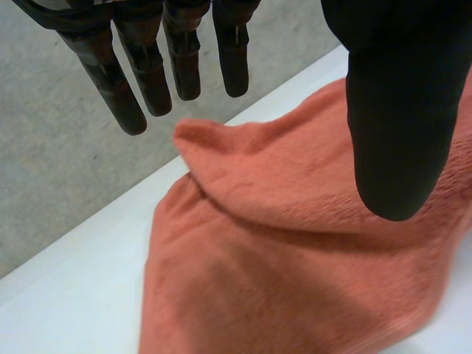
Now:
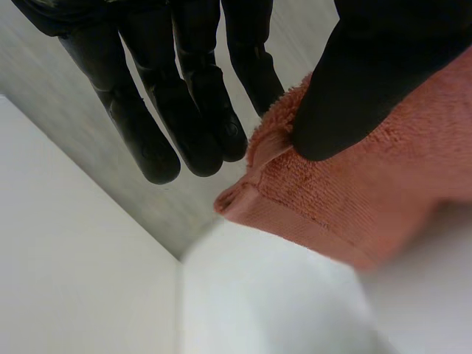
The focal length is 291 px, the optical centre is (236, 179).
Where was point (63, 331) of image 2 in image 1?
out of view
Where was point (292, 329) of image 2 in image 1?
out of view
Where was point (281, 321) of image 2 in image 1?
out of view
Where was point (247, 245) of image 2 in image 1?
[37, 289]
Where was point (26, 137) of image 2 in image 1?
out of view
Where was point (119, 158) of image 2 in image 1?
out of view
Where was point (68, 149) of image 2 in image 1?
out of view
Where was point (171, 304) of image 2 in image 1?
out of view
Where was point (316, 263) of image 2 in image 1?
[81, 320]
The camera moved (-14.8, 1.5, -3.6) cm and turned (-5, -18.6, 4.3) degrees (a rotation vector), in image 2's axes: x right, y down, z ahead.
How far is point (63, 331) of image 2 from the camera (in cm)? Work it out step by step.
Same point in image 1: out of view, so can't triangulate
Depth by eye ≈ 33.4 cm
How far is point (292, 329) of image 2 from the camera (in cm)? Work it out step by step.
Same point in image 1: out of view, so can't triangulate
Depth by eye ≈ 32.1 cm
